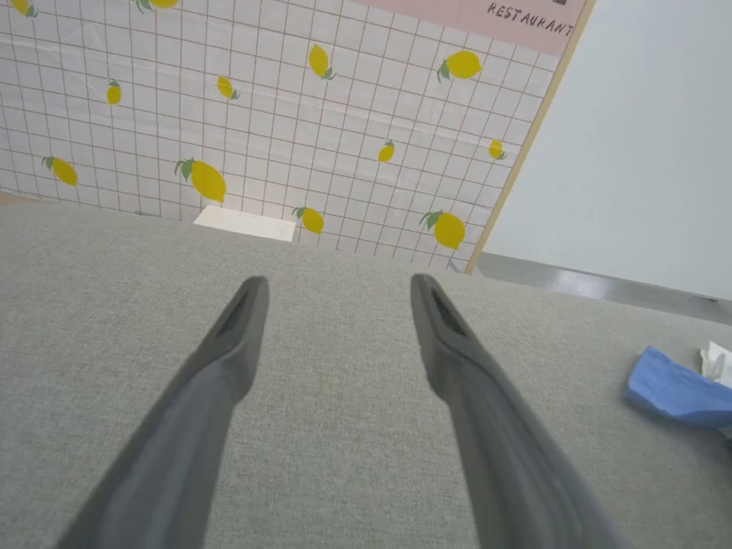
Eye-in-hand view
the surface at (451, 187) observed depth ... 889 mm
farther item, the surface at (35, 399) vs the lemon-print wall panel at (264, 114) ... the lemon-print wall panel at (264, 114)
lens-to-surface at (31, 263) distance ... 265 mm
